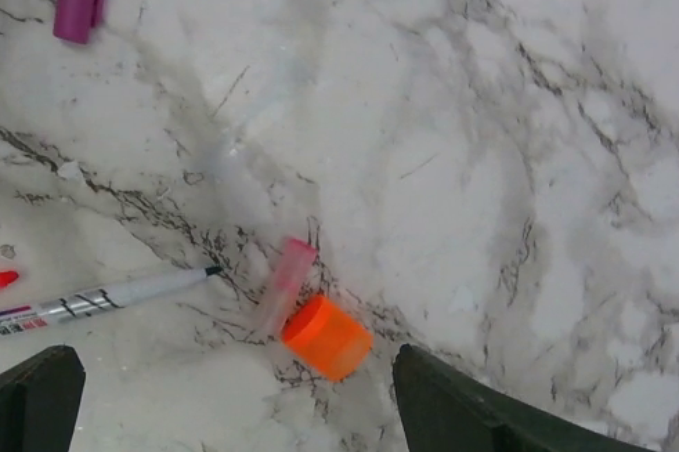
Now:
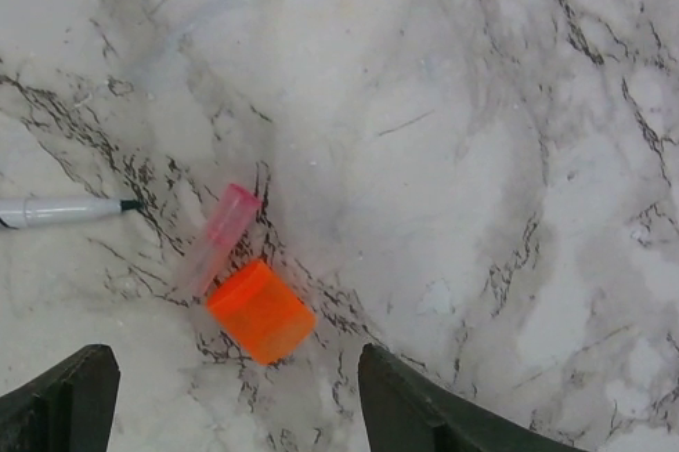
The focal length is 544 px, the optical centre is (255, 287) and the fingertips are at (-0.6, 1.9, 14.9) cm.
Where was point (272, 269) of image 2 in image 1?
[329, 301]
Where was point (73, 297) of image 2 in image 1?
[169, 355]
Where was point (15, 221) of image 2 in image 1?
[124, 301]
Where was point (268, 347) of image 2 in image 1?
[337, 366]
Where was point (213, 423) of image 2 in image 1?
[295, 439]
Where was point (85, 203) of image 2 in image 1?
[176, 276]
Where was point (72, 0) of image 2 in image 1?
[148, 117]
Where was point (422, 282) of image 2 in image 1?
[449, 289]
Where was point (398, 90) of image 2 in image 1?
[410, 142]
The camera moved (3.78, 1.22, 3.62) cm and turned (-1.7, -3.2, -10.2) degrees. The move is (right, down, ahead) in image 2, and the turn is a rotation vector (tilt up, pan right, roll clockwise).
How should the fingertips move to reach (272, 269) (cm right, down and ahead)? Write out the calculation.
Same point in image 1: (329, 301)
Lens distortion: small
Without the rotation = (329, 301) rotated by (1.7, 3.2, 10.2) degrees = (358, 301)
Parallax in x = 358 - 272 = 86 px
Pixels from centre = 358 - 255 = 103 px
Depth = (focal length × move right - pixels from centre × move ahead) / parallax = (544 × 3.78 - 103 × 3.62) / 86 = (2056.32 - 372.86) / 86 = 1683.46 / 86 = 19.6 cm
Right of the camera = (x - centre x) × depth / focal length = (272 - 255) × 19.6 / 544 = 0.6 cm
Down from the camera = (y - centre y) × depth / focal length = (269 - 287) × 19.6 / 544 = -0.6 cm
Offset = (right, down, depth) - fingertips = (0.6, -0.6, 19.6) - (-0.6, 1.9, 14.9) = (1.2, -2.5, 4.7) cm
Is that point where the fingertips would close? no
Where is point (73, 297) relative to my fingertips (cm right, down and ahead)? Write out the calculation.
Same point in image 1: (169, 355)
Lens distortion: small
Without the rotation = (169, 355) rotated by (1.7, 3.2, 10.2) degrees = (191, 325)
Parallax in x = 191 - 73 = 118 px
Pixels from centre = 191 - 255 = -64 px
Depth = (focal length × move right - pixels from centre × move ahead) / parallax = (544 × 3.78 - (-64) × 3.62) / 118 = (2056.32 - (-231.68)) / 118 = 2288 / 118 = 19.4 cm
Right of the camera = (x - centre x) × depth / focal length = (73 - 255) × 19.4 / 544 = -6.5 cm
Down from the camera = (y - centre y) × depth / focal length = (297 - 287) × 19.4 / 544 = 0.4 cm
Offset = (right, down, depth) - fingertips = (-6.5, 0.4, 19.4) - (-0.6, 1.9, 14.9) = (-5.9, -1.5, 4.5) cm
Is that point where the fingertips would close? no
